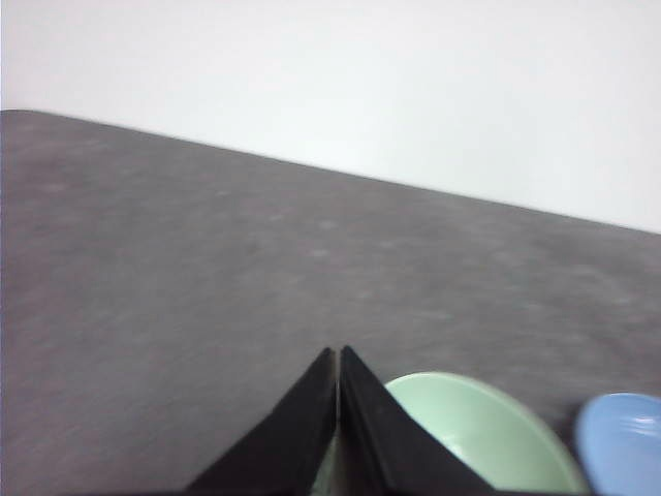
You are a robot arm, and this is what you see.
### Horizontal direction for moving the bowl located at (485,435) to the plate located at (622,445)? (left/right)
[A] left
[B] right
[B] right

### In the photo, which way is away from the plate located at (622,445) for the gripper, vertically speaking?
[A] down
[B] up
[B] up

